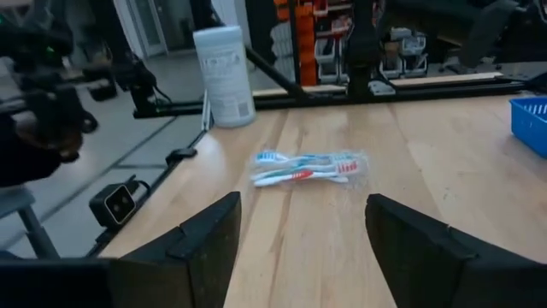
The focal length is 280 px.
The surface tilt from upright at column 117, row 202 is 4°.
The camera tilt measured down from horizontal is 29°.
